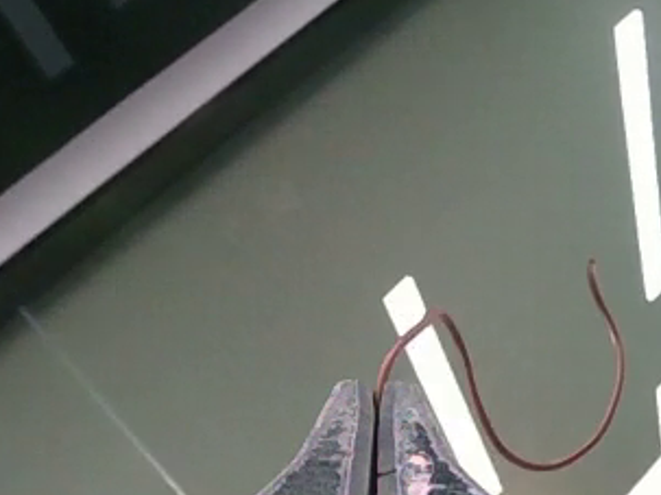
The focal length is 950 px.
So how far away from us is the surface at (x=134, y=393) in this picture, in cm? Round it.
Close to 128 cm.
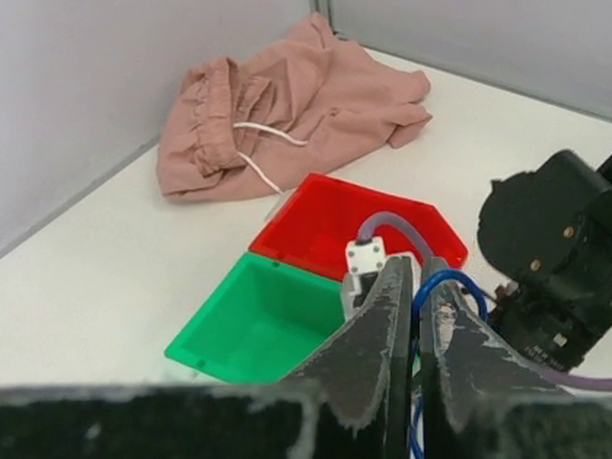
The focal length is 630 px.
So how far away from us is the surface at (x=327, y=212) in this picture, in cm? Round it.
Close to 68 cm.
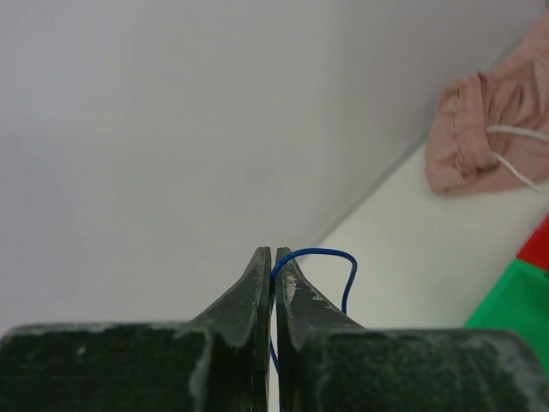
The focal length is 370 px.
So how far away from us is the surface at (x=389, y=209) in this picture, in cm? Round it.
Close to 62 cm.
